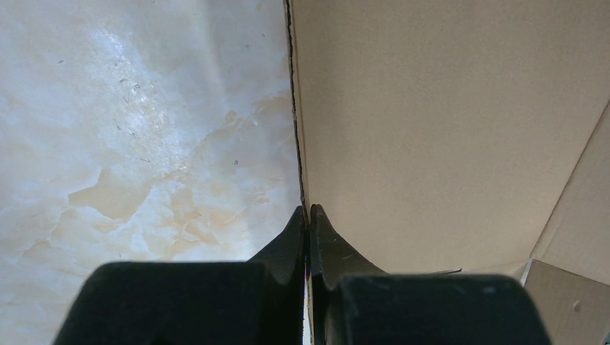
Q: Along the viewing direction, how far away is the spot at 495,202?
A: 21.3 centimeters
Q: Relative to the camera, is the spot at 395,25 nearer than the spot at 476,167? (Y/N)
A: Y
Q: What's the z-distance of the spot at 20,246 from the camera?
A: 17.3 centimeters
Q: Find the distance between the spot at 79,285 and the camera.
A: 19.7 centimeters
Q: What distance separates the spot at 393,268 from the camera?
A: 23.4 centimeters
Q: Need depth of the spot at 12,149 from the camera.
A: 14.3 centimeters
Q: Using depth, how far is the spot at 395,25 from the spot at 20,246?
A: 23.1 centimeters
